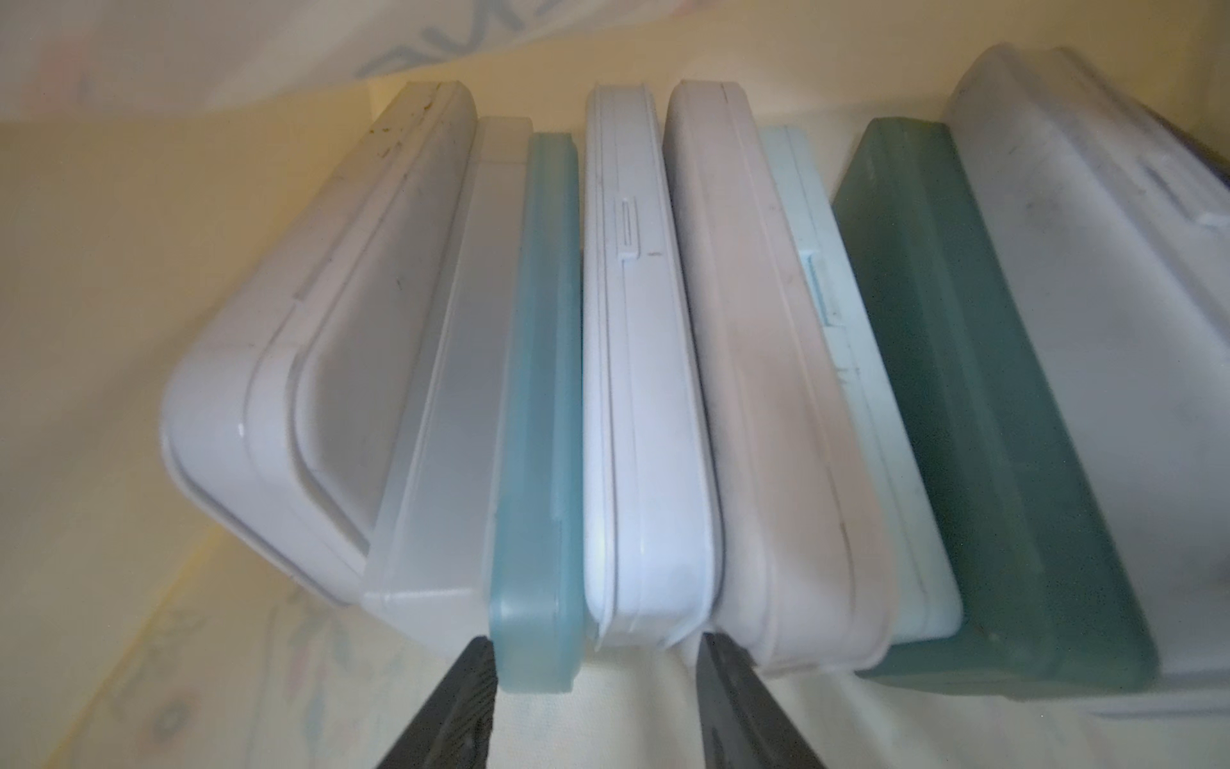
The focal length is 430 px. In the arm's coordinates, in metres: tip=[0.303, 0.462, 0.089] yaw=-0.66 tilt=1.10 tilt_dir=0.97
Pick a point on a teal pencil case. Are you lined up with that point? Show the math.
Teal pencil case: pixel (540, 400)
Going straight down, the gripper lands at: (622, 684)
Error right in the image ~ -0.012 m
Error up in the image ~ 0.049 m
Image right, in the arm's axes = (cos(yaw), sin(yaw)) = (cos(-0.66), sin(-0.66)) = (0.790, -0.613)
Image up, in the arm's axes = (-sin(yaw), cos(yaw)) = (0.613, 0.790)
Move = error right * image right + error up * image up = -0.012 * (0.790, -0.613) + 0.049 * (0.613, 0.790) = (0.021, 0.046) m
New position = tip + move = (0.303, 0.462) + (0.021, 0.046) = (0.324, 0.508) m
Distance to move = sqrt(0.021**2 + 0.046**2) = 0.051 m
Lined up (within 0.02 m)? 0.051 >= 0.02, so no
